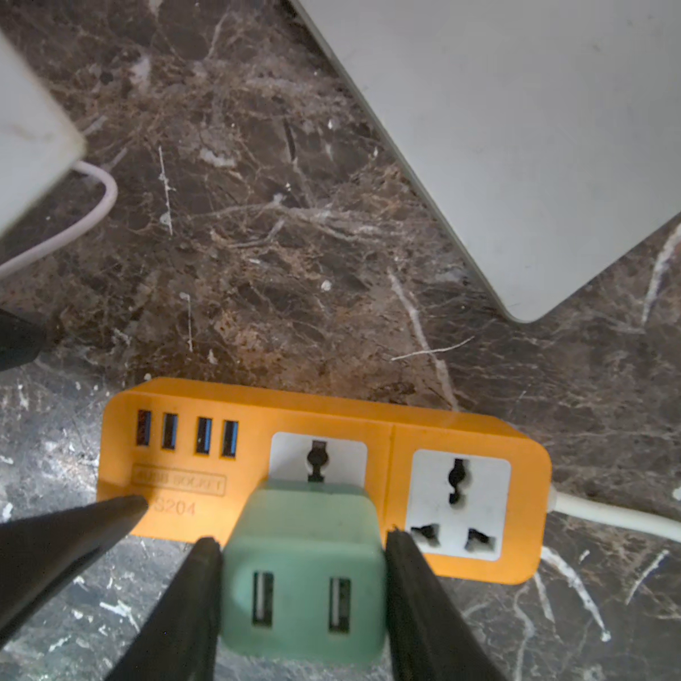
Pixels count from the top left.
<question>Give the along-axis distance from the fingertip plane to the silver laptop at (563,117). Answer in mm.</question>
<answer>102 millimetres.</answer>
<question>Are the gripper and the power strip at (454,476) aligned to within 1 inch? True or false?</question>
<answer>False.</answer>
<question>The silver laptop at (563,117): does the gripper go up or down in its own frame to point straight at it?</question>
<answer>Up.</answer>
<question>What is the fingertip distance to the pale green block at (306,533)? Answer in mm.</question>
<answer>8 millimetres.</answer>
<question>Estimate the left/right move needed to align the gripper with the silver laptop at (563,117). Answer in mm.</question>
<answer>98 millimetres right.</answer>
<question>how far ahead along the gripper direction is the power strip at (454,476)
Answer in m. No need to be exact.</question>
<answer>0.04 metres.</answer>
